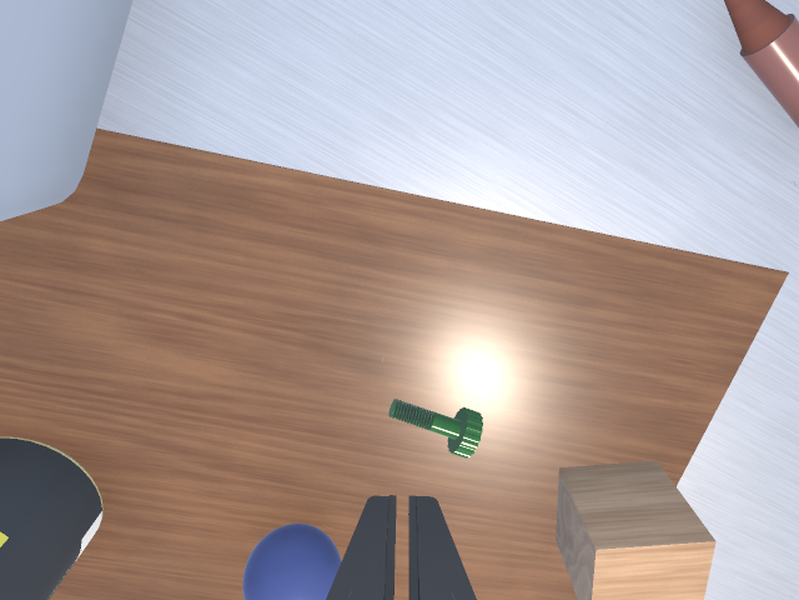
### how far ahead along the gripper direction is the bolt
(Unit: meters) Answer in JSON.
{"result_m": 0.071}

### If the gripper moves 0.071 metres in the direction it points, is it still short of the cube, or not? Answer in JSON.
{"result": false}

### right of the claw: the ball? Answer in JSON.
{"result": false}

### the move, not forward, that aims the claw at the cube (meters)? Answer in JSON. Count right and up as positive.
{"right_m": 0.086, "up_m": -0.058}

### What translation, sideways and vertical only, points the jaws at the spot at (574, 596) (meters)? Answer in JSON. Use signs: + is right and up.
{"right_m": 0.088, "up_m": -0.141}

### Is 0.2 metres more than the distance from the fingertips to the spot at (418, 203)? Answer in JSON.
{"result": true}

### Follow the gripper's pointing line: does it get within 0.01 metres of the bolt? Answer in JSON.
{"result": false}

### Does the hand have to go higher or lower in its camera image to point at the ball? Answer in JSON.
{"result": "down"}

